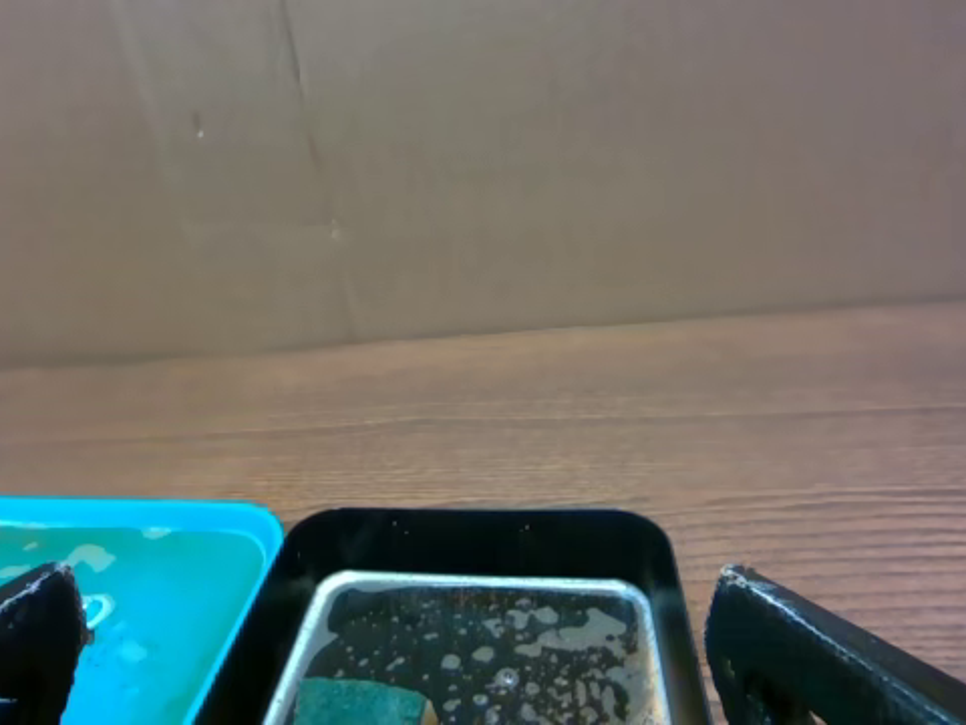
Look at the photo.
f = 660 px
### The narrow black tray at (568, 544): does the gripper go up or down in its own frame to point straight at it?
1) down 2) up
1

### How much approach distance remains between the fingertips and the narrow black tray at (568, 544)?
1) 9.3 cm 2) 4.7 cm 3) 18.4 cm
3

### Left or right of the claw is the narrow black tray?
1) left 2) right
2

